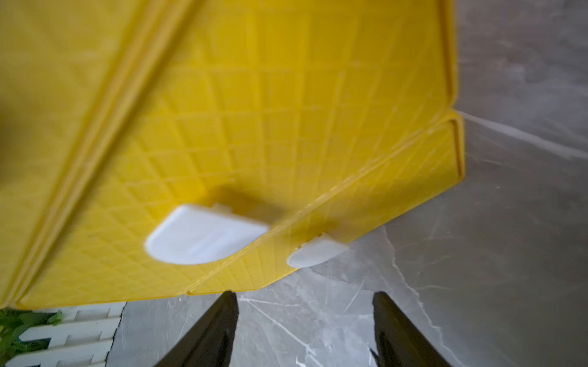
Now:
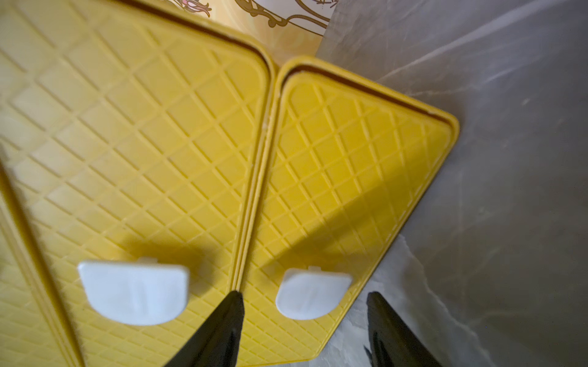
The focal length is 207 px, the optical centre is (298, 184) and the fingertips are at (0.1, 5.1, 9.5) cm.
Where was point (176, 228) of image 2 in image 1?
[272, 190]
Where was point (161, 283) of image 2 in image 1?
[240, 234]
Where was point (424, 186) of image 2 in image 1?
[418, 203]
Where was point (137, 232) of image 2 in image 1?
[238, 183]
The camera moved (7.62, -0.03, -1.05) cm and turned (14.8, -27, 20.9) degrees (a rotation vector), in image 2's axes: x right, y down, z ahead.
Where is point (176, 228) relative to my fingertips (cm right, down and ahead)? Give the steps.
In image 1: (272, 190)
Lens distortion: small
With the camera's turn undone = (272, 190) rotated by (-14.8, 27, -20.9) degrees = (387, 238)
Parallax in x = 387 - 176 = 211 px
Pixels from centre = 387 - 298 = 89 px
Depth = (focal length · move right - pixels from centre · move ahead) / parallax = (207 · 7.62 - 89 · (-1.05)) / 211 = (1577.34 - (-93.45)) / 211 = 1670.79 / 211 = 7.9 cm
Right of the camera = (x - centre x) · depth / focal length = (176 - 298) · 7.9 / 207 = -4.7 cm
Down from the camera = (y - centre y) · depth / focal length = (228 - 184) · 7.9 / 207 = 1.7 cm
From the fingertips = (right, down, depth) - fingertips = (-4.7, 1.7, 7.9) - (0.1, 5.1, 9.5) = (-4.8, -3.4, -1.6) cm
Between the fingers? no
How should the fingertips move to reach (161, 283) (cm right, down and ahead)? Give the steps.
In image 1: (240, 234)
Lens distortion: small
With the camera's turn undone = (240, 234) rotated by (-14.8, 27, -20.9) degrees = (372, 297)
Parallax in x = 372 - 161 = 211 px
Pixels from centre = 372 - 298 = 74 px
Depth = (focal length · move right - pixels from centre · move ahead) / parallax = (207 · 7.62 - 74 · (-1.05)) / 211 = (1577.34 - (-77.7)) / 211 = 1655.04 / 211 = 7.8 cm
Right of the camera ≈ -5.3 cm
Down from the camera ≈ 3.5 cm
From the fingertips = (right, down, depth) - fingertips = (-5.3, 3.5, 7.8) - (0.1, 5.1, 9.5) = (-5.4, -1.6, -1.7) cm
Between the fingers? no
